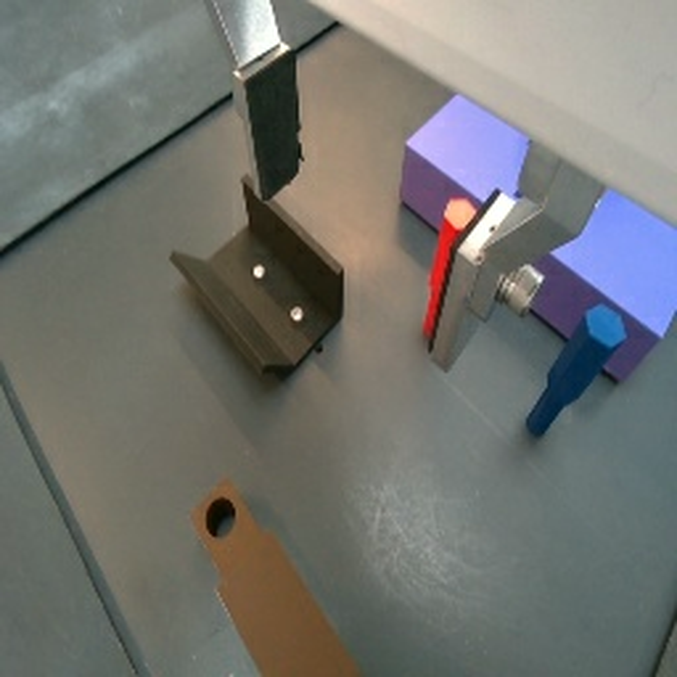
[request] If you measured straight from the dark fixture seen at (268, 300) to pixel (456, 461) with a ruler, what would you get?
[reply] 18.3 cm
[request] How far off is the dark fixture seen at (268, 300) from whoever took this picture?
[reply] 36.0 cm
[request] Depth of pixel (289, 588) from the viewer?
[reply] 17.8 cm
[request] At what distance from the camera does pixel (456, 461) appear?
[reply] 30.6 cm
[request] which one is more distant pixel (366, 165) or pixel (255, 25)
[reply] Pixel (366, 165)
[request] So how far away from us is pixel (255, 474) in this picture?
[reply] 30.2 cm
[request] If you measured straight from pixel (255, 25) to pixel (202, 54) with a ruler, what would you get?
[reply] 40.2 cm
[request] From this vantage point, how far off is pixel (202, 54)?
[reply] 47.2 cm
